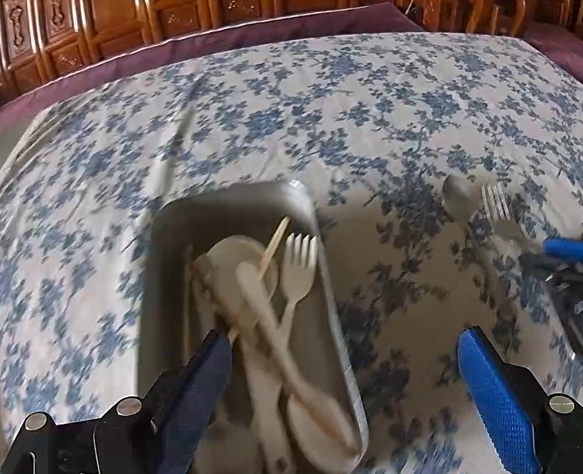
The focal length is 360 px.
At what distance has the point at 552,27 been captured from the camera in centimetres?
96.9

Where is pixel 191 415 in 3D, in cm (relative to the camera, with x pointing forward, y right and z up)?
(8.3, -2.7, -4.6)

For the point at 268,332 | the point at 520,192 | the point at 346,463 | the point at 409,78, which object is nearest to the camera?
the point at 346,463

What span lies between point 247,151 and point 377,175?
5.71 inches

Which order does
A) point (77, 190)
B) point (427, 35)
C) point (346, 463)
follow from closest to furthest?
point (346, 463) < point (77, 190) < point (427, 35)

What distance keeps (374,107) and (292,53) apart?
0.230m

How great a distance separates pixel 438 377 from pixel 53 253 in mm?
384

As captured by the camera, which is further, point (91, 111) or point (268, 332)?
point (91, 111)

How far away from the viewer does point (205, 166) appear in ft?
1.241

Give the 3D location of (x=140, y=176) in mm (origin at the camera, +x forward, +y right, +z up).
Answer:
(387, -177, 69)

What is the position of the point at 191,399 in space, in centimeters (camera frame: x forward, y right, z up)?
(8.5, -2.7, -4.2)

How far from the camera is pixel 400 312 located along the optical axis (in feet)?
0.810

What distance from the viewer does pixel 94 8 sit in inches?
38.27

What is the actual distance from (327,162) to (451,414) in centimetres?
26.2

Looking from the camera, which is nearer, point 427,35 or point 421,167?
point 421,167

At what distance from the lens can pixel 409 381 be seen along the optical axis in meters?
0.213

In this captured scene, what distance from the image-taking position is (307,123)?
16.15 inches

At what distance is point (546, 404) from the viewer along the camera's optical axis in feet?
0.205

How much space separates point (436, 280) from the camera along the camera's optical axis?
0.849ft

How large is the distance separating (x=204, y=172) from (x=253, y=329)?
0.202m

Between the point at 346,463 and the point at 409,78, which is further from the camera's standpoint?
the point at 409,78

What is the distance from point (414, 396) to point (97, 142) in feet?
1.647

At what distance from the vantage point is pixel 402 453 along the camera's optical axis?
0.604 feet
